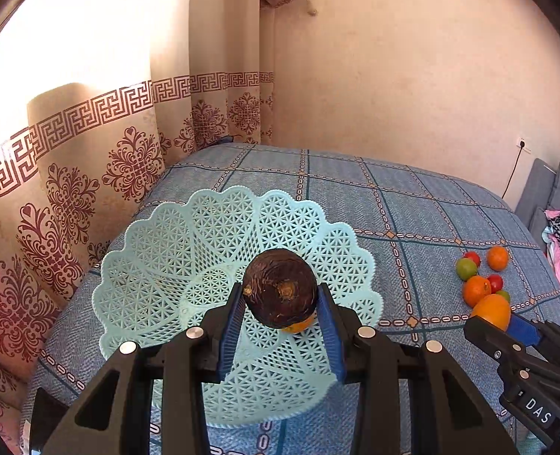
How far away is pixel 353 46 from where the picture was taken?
0.76 meters

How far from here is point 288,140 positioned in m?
1.09

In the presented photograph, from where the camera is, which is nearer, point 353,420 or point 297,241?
point 353,420

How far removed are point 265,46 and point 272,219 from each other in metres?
0.96

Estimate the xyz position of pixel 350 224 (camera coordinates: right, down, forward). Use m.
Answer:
(0.092, -0.005, 0.289)

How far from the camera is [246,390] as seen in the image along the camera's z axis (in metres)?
0.12

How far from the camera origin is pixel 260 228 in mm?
239

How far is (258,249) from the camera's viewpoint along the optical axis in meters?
0.23

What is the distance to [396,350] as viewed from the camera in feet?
0.22

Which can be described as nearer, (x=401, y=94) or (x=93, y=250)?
(x=93, y=250)

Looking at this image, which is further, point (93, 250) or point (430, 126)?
point (430, 126)

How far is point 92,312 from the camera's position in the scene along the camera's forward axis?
157mm

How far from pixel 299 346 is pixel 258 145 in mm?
469

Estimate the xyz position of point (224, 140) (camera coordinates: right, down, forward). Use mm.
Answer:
(-142, -224, 548)

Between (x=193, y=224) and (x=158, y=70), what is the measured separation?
13.76 inches

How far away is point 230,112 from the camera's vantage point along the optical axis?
2.223 ft

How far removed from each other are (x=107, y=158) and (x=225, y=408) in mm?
378

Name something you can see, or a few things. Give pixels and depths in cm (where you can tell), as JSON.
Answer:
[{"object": "pale blue lattice basket", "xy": [177, 256], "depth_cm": 20.9}, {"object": "patterned curtain", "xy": [76, 197]}, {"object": "dark brown round fruit", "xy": [280, 288], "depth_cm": 10.7}]
